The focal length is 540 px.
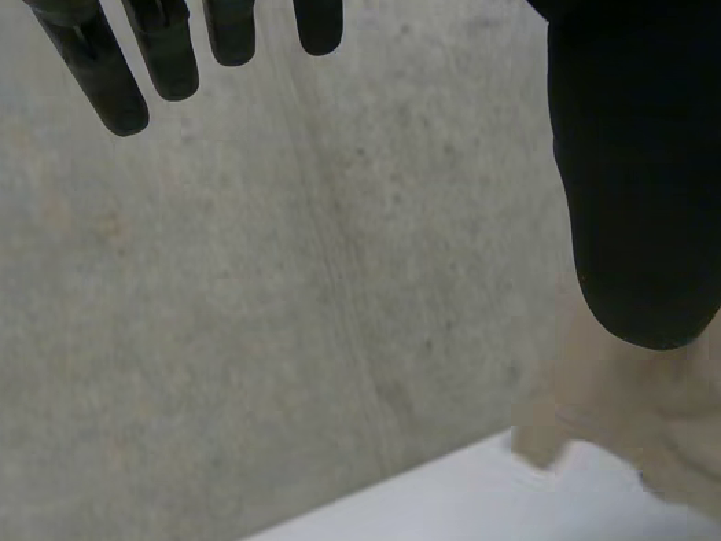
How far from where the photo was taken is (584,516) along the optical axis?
596 millimetres

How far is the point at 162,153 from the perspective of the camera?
2.082 feet

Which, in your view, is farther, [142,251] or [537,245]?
[537,245]

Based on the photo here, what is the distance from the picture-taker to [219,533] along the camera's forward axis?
0.65 m

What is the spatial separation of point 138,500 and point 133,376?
0.476ft

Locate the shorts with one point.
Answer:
(707, 444)

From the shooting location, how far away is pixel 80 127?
0.61 m

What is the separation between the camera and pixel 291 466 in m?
0.68

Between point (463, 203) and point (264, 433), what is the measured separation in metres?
0.41

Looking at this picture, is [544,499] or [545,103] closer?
[544,499]

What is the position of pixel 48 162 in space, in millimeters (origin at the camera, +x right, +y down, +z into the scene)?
(-358, -124, 596)

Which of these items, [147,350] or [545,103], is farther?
[545,103]

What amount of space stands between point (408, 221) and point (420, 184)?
5.5cm

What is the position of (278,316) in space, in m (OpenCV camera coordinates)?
(-0.104, 0.058, 0.677)

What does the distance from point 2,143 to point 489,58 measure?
64.0 centimetres

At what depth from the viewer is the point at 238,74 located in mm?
662

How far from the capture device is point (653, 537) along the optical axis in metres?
0.56

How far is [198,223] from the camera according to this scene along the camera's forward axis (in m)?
0.65
